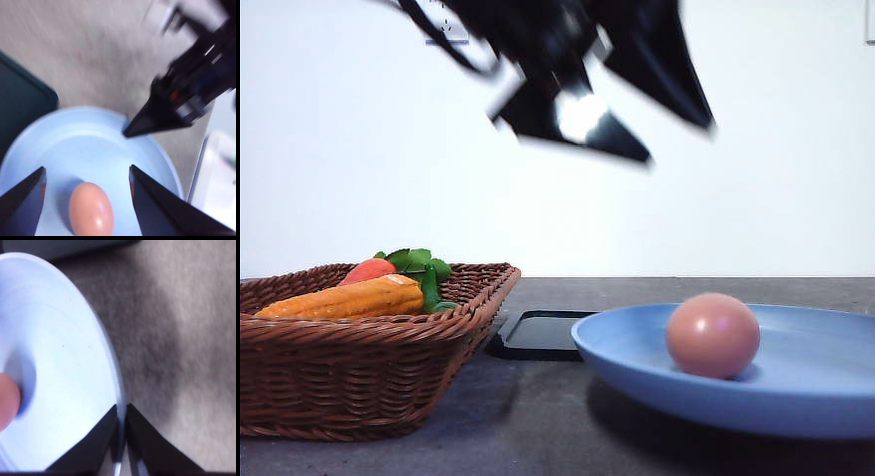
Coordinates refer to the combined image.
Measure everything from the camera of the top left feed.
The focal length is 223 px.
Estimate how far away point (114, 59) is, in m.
0.425
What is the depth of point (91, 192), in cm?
22.0
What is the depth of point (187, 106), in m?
0.238
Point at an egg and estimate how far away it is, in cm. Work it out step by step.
Position in the image: (90, 209)
Opposite edges: (69, 209), (112, 209)
Apparent size = 112 - 69 = 43 px
True size ≈ 4.2 cm
Distance = focal length × true size / apparent size = 223 × 4.2 / 43 = 21.8 cm
